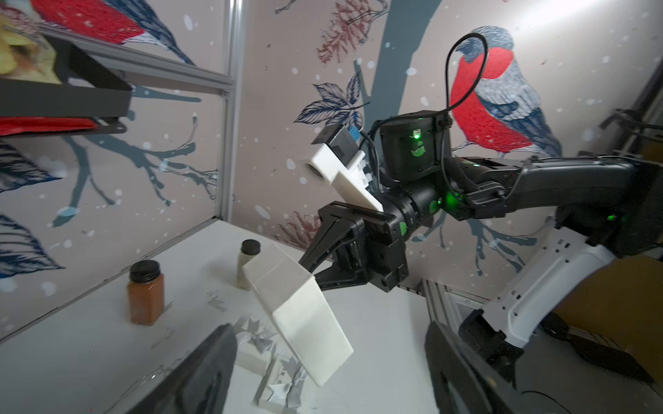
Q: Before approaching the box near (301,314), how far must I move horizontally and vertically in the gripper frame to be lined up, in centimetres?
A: You'd move 1.7 centimetres left and 3.0 centimetres down.
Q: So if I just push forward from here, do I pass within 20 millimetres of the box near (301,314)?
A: No
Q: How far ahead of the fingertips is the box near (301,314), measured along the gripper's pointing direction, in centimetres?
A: Looks like 3.3 centimetres.
